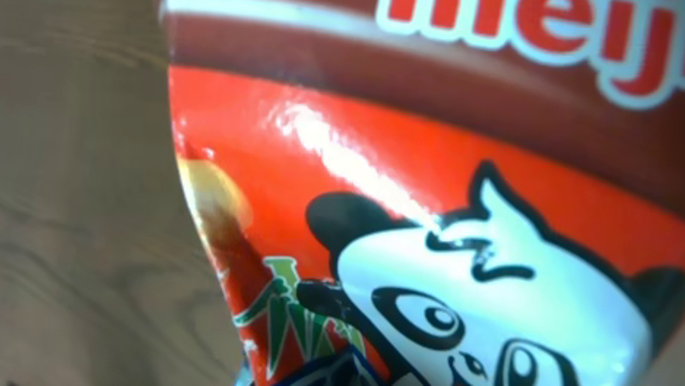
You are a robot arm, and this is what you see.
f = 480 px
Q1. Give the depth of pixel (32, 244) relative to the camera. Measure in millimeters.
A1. 567

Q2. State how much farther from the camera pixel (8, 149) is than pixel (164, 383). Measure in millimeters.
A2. 158

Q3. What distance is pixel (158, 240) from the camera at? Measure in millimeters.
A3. 469

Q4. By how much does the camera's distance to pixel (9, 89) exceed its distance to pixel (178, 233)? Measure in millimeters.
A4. 163

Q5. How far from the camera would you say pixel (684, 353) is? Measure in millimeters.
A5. 258

